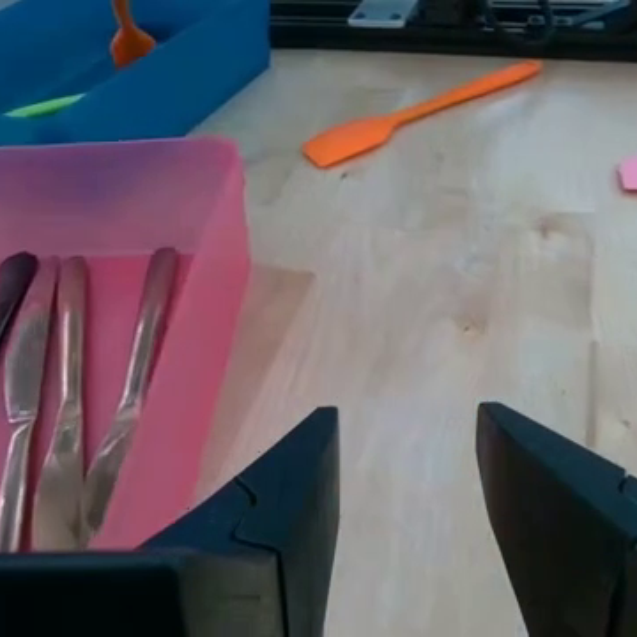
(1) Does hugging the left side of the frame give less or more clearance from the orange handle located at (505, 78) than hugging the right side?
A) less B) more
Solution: B) more
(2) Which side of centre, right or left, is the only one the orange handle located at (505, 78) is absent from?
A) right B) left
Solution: B) left
